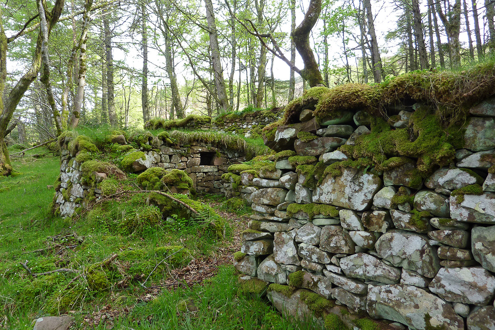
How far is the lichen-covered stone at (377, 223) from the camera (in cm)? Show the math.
Edge pixels: (361, 221), (392, 221)
True size: about 23.2 cm
Size in pixels = 392 - 361 = 31 px
Focal length: about 240 px
Depth = focal length * true size / size in pixels = 240 * 23.2 / 31 = 179.6 cm
